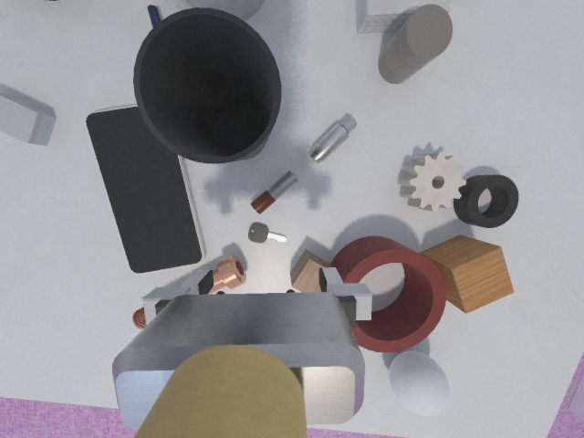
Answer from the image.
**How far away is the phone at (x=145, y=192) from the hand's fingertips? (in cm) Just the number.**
14.7

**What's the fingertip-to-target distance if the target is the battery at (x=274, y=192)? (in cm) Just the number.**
8.8

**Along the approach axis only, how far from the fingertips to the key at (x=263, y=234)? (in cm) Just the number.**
7.9

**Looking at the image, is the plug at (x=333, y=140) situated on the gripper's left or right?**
right

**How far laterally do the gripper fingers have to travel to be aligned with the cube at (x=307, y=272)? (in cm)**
right: 3.3

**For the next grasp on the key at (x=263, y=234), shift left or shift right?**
left

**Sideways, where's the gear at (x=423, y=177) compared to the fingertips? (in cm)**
right: 14.2

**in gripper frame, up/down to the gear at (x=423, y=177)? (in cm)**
up: 6.8

